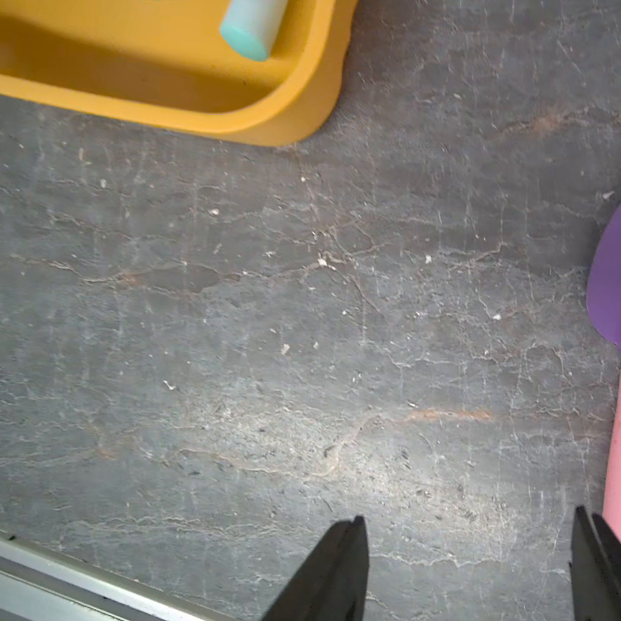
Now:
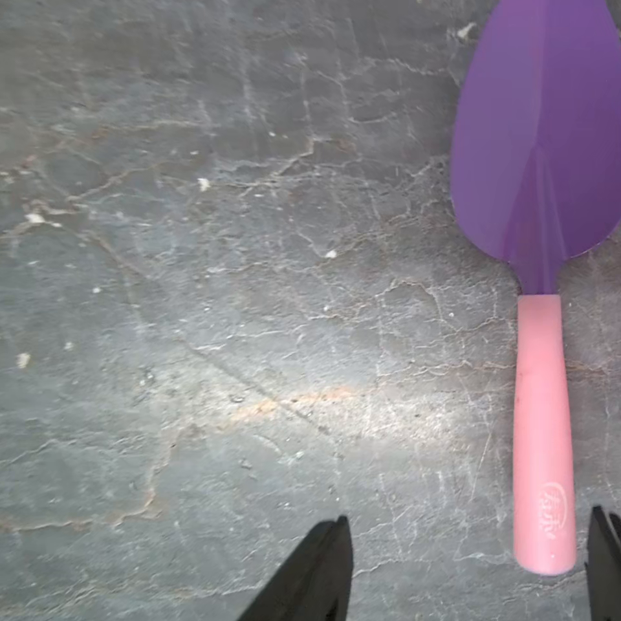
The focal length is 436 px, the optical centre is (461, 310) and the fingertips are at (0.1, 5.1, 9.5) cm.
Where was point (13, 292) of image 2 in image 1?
[294, 304]
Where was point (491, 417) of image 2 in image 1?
[587, 456]
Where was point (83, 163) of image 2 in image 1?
[360, 235]
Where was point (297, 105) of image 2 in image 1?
[496, 221]
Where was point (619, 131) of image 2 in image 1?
out of view
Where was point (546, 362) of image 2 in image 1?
out of view
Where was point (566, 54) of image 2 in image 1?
out of view
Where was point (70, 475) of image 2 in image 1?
[287, 435]
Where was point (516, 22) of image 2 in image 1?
out of view
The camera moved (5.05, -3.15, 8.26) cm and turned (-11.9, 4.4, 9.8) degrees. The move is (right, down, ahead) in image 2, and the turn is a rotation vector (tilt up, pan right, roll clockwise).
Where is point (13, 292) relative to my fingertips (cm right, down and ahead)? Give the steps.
In image 1: (294, 304)
Lens distortion: small
Without the rotation = (294, 304) rotated by (11.9, -4.4, -9.8) degrees = (244, 244)
Parallax in x = 244 − 13 = 231 px
Pixels from centre = 244 − 461 = -217 px
Depth = (focal length × move right − pixels from centre × move ahead) / parallax = (436 × 5.05 − (-217) × 8.26) / 231 = (2201.8 − (-1792.42)) / 231 = 3994.22 / 231 = 17.3 cm
Right of the camera = (x − centre x) × depth / focal length = (13 − 461) × 17.3 / 436 = -17.8 cm
Down from the camera = (y − centre y) × depth / focal length = (292 − 310) × 17.3 / 436 = -0.7 cm
From the fingertips = (right, down, depth) − fingertips = (-17.8, -0.7, 17.3) − (0.1, 5.1, 9.5) = (-17.9, -5.8, 7.8) cm
If I closed now, would that point be between the fingertips? no
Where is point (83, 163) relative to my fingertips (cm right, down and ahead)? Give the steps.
In image 1: (360, 235)
Lens distortion: small
Without the rotation = (360, 235) rotated by (11.9, -4.4, -9.8) degrees = (297, 158)
Parallax in x = 297 − 83 = 214 px
Pixels from centre = 297 − 461 = -164 px
Depth = (focal length × move right − pixels from centre × move ahead) / parallax = (436 × 5.05 − (-164) × 8.26) / 214 = (2201.8 − (-1354.64)) / 214 = 3556.44 / 214 = 16.6 cm
Right of the camera ≈ -14.5 cm
Down from the camera ≈ -5.2 cm
From the fingertips = (right, down, depth) − fingertips = (-14.5, -5.2, 16.6) − (0.1, 5.1, 9.5) = (-14.6, -10.3, 7.1) cm
If I closed now, would that point be between the fingertips? no
